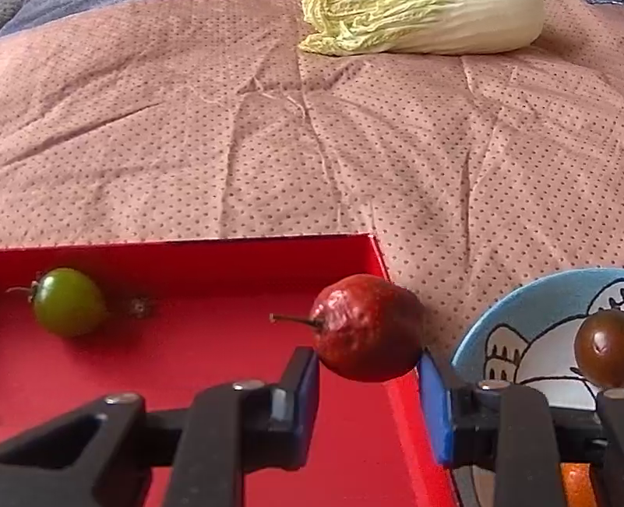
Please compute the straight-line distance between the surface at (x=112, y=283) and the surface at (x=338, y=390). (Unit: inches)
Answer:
4.6 inches
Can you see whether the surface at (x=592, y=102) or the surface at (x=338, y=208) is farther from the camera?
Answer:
the surface at (x=592, y=102)
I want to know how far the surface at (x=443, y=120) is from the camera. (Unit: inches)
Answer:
15.2 inches
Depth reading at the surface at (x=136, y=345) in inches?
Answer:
10.0 inches
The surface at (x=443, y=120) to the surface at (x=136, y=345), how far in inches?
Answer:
10.0 inches
